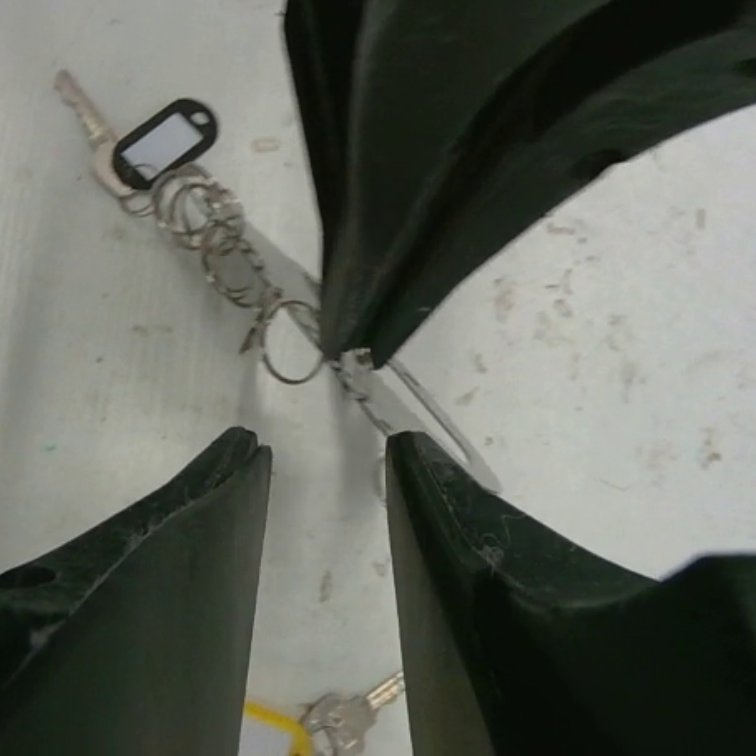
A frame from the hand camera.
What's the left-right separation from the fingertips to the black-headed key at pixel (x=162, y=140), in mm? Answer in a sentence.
Measured left/right from the fingertips, the black-headed key at pixel (x=162, y=140) sits 64 mm to the left.
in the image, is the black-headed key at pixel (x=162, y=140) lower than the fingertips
No.
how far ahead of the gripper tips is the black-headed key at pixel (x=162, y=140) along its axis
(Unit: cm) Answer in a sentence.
The black-headed key at pixel (x=162, y=140) lies ahead of the gripper tips, along the gripper axis, by 16 cm.
